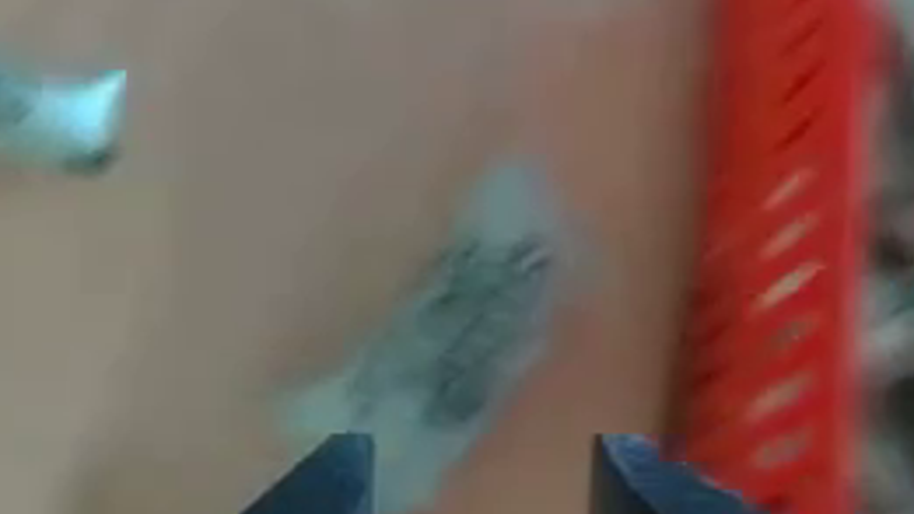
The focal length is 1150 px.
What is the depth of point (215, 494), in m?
0.156
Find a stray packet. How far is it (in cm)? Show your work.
Position in the image: (435, 344)
Endpoints: (407, 299), (514, 389)
Size in pixels = √((514 - 407)² + (389 - 299)²) = 140 px
Actual size ≈ 2.0 cm
Depth = focal length × actual size / size in pixels = 1150 × 2.0 / 140 = 16.4 cm
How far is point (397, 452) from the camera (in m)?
0.155
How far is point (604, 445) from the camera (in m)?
0.109
